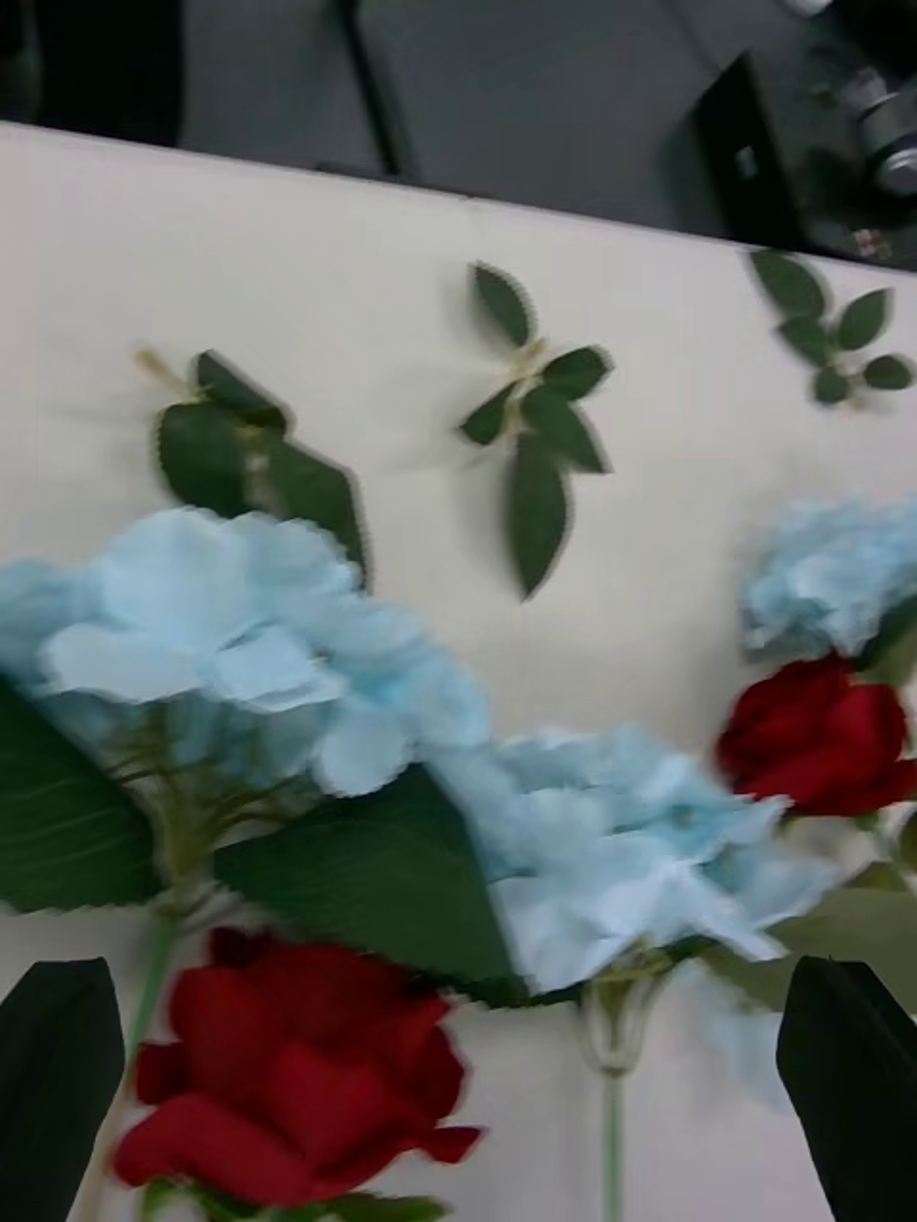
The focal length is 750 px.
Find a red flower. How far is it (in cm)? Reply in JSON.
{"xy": [287, 1079], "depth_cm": 18.5}
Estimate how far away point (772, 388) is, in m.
0.493
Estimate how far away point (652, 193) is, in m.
1.932
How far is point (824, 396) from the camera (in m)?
0.522
